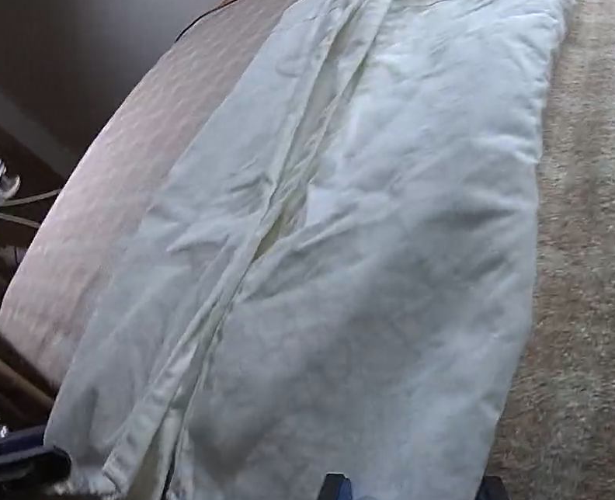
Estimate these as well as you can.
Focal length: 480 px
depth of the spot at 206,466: 0.16 m.
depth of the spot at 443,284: 0.14 m.
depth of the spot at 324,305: 0.15 m.
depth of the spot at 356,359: 0.14 m.
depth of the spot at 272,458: 0.14 m.
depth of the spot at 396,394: 0.13 m.
